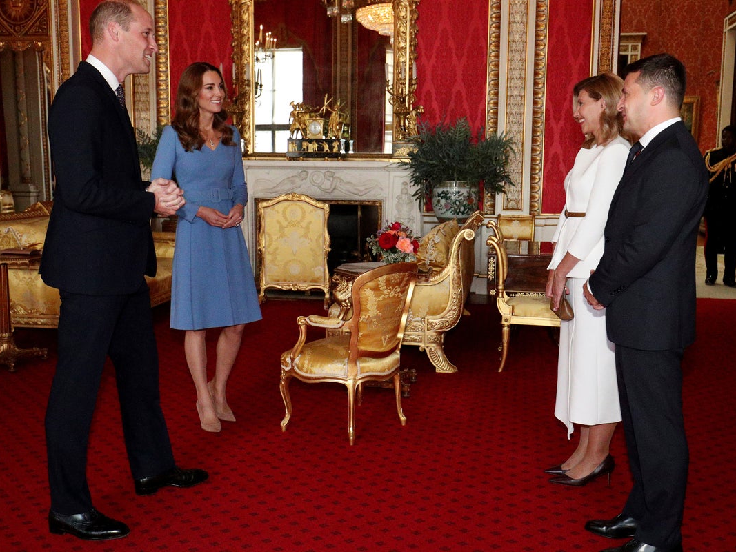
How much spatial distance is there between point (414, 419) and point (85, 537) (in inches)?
77.9

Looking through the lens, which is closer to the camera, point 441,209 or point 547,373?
point 547,373

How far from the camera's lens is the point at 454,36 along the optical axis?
809cm

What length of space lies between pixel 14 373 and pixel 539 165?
5451 millimetres

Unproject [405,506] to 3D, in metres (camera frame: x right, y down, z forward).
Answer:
(0.16, 0.96, 3.14)

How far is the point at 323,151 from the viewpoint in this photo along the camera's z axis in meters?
8.29

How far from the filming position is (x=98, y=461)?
11.9 ft

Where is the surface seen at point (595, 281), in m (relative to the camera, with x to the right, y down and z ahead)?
(0.78, 0.02, 2.56)

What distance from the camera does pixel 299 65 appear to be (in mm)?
8488

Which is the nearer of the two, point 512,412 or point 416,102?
point 512,412

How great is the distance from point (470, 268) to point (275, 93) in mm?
3432

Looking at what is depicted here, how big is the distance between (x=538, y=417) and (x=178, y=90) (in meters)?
2.63

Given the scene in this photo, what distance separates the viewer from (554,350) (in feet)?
19.6

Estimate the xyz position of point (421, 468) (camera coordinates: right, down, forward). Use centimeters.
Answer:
(25, 90, 354)

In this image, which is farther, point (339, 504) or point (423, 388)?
point (423, 388)

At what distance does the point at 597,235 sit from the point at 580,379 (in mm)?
610

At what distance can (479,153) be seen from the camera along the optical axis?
7.54m

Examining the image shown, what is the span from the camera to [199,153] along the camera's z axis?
12.2 ft

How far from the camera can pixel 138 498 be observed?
3.21 metres

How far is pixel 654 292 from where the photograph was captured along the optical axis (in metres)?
2.44

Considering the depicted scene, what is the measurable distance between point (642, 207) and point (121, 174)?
6.02 ft

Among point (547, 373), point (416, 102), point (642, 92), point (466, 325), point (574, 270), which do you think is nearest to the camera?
point (642, 92)

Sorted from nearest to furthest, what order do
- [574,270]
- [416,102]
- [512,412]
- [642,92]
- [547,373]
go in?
1. [642,92]
2. [574,270]
3. [512,412]
4. [547,373]
5. [416,102]
